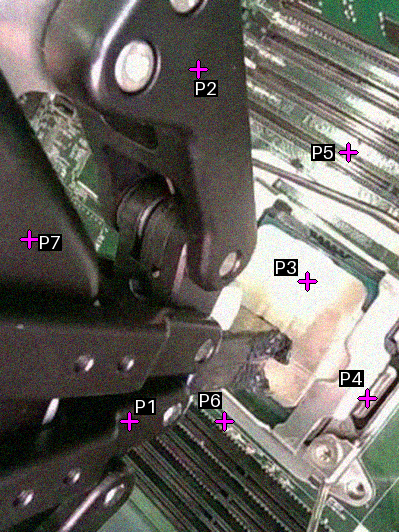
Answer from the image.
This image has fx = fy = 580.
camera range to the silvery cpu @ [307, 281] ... 6.5 in.
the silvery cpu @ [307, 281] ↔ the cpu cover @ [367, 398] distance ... 1.4 in.
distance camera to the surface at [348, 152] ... 6.5 in.
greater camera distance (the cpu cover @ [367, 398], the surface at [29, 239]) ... The cpu cover @ [367, 398].
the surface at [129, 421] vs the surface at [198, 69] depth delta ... 1.1 in.
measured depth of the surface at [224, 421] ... 7.2 in.
